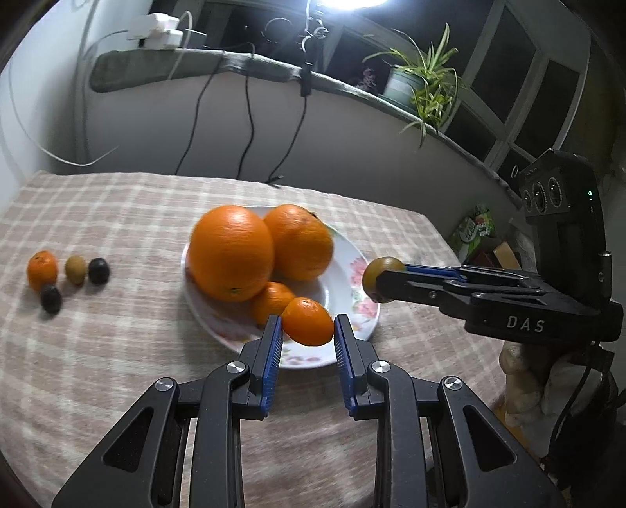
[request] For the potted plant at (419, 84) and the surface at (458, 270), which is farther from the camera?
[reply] the potted plant at (419, 84)
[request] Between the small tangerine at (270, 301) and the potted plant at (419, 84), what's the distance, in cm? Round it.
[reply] about 57 cm
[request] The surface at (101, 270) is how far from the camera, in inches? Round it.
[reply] about 6 in
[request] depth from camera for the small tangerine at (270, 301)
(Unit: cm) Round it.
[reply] about 17 cm
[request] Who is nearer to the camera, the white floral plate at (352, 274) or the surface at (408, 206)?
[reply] the white floral plate at (352, 274)
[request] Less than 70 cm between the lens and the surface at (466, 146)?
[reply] no
